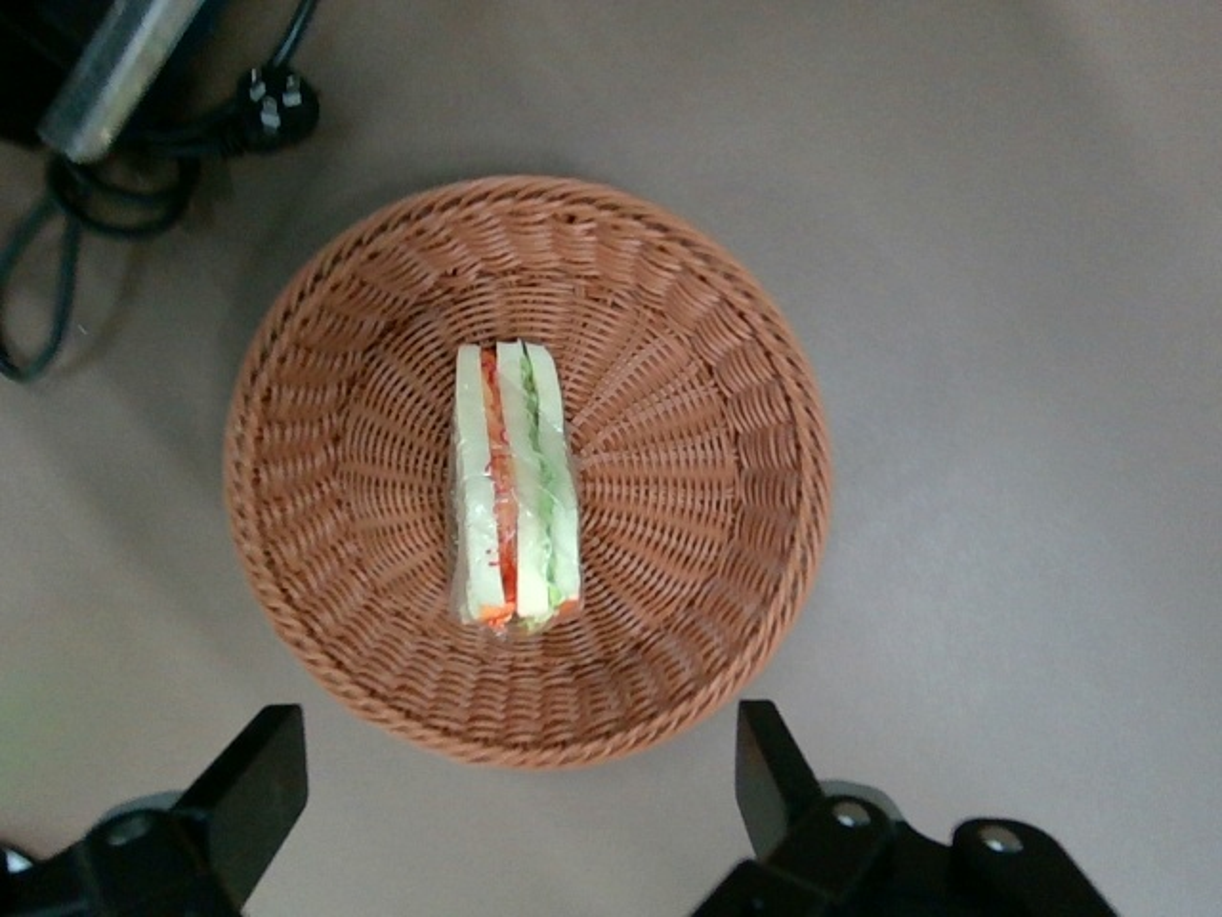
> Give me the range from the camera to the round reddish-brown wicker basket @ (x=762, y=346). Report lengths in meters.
0.35 meters from the camera.
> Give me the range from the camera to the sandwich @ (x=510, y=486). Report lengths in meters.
0.32 meters from the camera.
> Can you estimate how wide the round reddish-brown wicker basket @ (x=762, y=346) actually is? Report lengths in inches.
Approximately 11 inches.
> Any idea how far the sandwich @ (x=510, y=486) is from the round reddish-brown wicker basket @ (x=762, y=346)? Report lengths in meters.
Around 0.13 meters, point to point.
